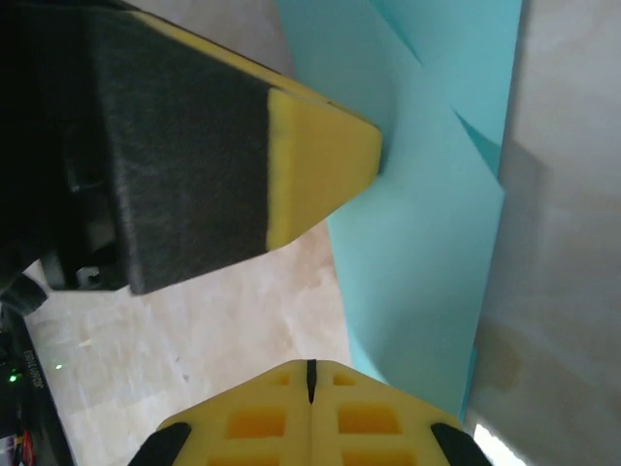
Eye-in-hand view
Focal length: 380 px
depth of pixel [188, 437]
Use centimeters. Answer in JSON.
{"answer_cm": 6.0}

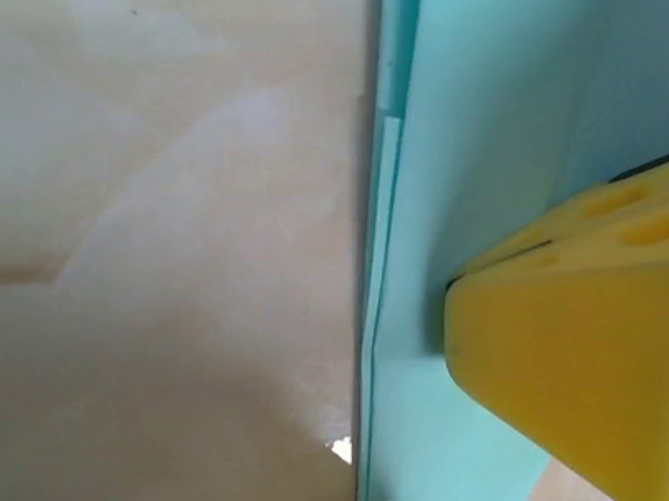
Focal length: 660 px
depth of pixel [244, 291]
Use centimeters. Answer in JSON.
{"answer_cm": 8.0}

